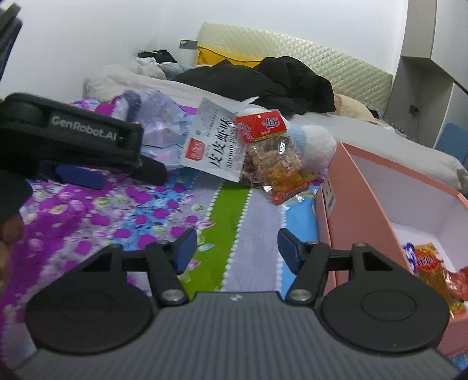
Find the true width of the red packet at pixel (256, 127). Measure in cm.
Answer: I'd put it at 4 centimetres.
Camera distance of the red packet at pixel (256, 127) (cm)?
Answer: Its depth is about 36 centimetres.
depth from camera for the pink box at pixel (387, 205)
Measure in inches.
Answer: It's roughly 13 inches from the lens.
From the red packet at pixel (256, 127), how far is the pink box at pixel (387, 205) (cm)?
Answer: The distance is about 28 centimetres.
